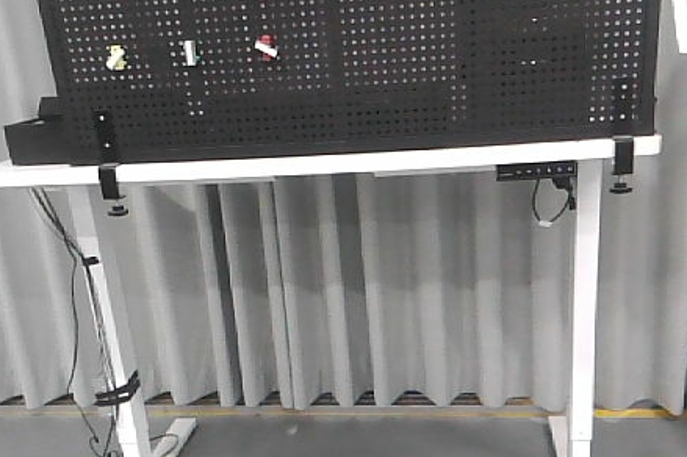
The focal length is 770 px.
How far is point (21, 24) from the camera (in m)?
2.00
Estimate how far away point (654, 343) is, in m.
2.08
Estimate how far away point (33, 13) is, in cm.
199.8
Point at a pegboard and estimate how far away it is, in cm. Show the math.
Position in the image: (337, 75)
Edge pixels: (52, 73), (654, 73)
Apparent span = 654 - 52 = 602 px
Actual span: about 98.3 cm
Depth = focal length * actual span / apparent span = 770 * 98.3 / 602 = 125.7 cm
